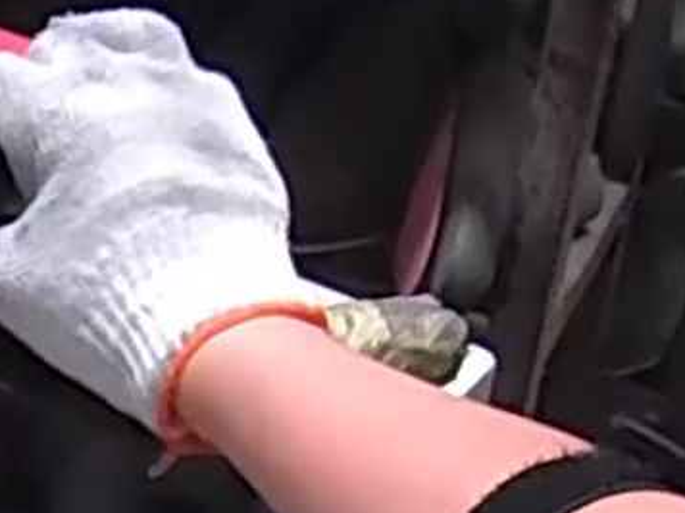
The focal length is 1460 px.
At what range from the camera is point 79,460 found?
45.9cm

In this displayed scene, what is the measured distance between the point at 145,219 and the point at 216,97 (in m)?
0.069

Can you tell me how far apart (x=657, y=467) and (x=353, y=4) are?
2.263 feet

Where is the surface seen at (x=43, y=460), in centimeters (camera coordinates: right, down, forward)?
(-9.6, 6.5, 46.9)

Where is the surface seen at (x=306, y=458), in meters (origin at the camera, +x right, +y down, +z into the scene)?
(-0.009, 0.050, 0.364)

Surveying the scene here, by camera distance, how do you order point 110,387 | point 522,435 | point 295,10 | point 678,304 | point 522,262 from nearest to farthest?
point 522,435
point 110,387
point 522,262
point 295,10
point 678,304

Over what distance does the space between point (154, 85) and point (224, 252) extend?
0.063 meters

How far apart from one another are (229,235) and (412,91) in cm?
53.3

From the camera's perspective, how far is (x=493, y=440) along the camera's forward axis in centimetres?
34.0

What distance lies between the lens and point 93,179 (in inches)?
17.16

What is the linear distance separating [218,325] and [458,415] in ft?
0.282

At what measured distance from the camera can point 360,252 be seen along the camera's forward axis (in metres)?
0.964

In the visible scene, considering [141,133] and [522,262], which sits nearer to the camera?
[141,133]

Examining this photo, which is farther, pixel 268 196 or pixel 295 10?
pixel 295 10

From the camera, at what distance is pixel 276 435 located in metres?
0.373

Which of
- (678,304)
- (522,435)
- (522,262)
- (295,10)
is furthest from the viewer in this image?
(678,304)

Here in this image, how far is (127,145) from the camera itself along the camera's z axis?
1.447 ft

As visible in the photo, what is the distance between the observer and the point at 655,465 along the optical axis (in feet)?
1.042

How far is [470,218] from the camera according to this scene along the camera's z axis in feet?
2.312

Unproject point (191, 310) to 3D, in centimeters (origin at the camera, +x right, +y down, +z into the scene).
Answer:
(-4.4, 1.6, 42.3)

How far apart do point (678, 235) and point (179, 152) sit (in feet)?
2.317

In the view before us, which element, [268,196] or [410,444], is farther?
[268,196]

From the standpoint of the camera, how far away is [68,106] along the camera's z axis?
44.1 centimetres
